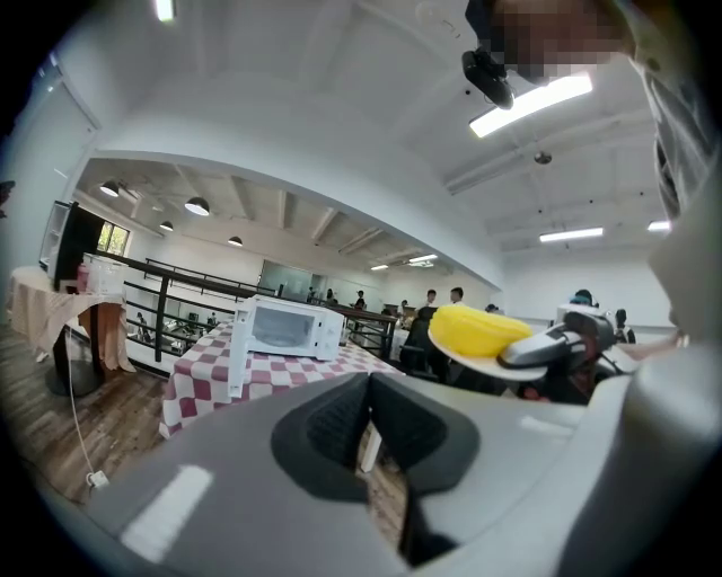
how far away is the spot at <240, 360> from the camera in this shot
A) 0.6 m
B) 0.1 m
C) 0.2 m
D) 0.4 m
D
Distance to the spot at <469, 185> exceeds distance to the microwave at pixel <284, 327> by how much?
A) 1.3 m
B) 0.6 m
A
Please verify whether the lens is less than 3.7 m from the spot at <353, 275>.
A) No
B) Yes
A
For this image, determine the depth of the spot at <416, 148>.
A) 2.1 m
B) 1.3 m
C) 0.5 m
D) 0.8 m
A
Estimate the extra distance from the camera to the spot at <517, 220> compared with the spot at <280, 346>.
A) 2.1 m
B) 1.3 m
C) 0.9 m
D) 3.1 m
A
